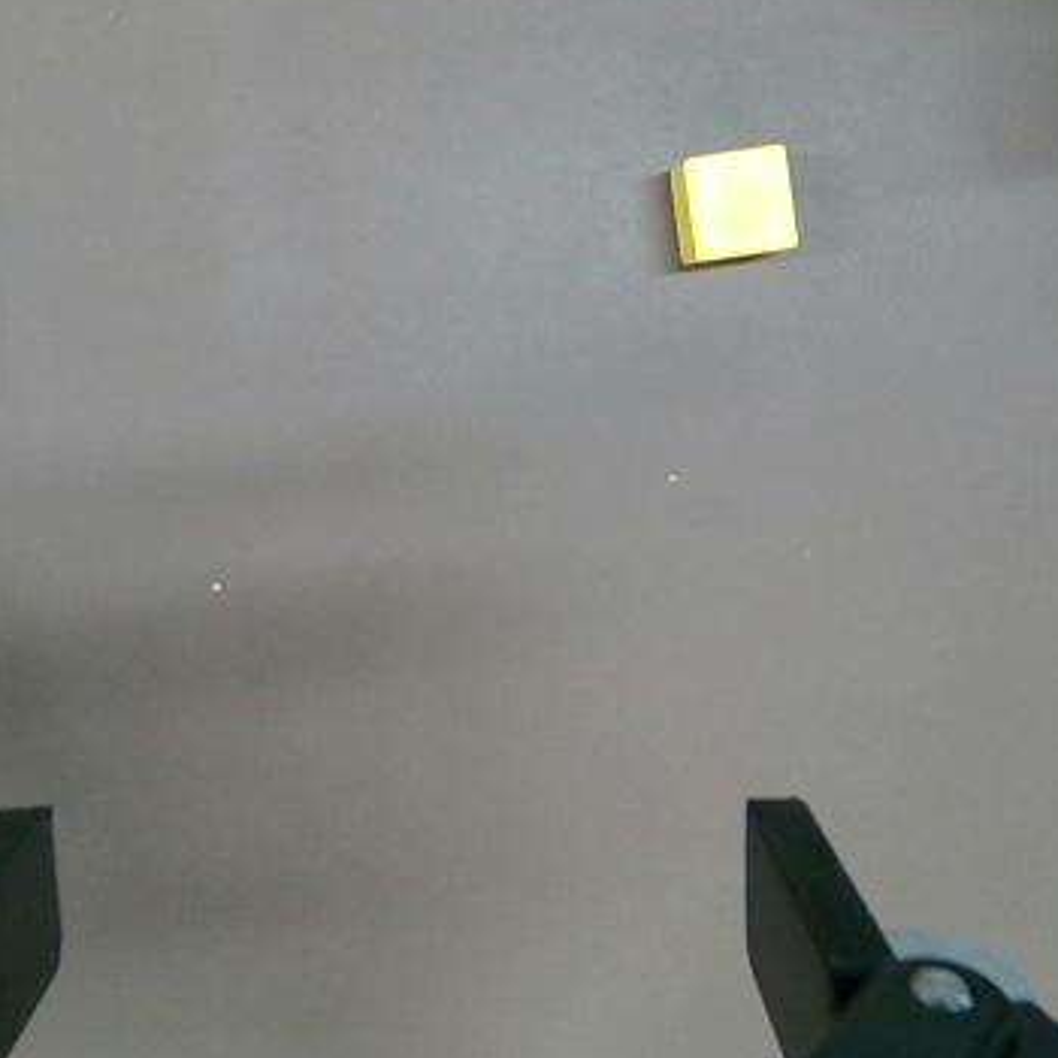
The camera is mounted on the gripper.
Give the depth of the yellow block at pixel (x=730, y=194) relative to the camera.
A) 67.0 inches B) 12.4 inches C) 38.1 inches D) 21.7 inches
D

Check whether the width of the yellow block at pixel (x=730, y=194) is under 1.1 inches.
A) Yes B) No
B

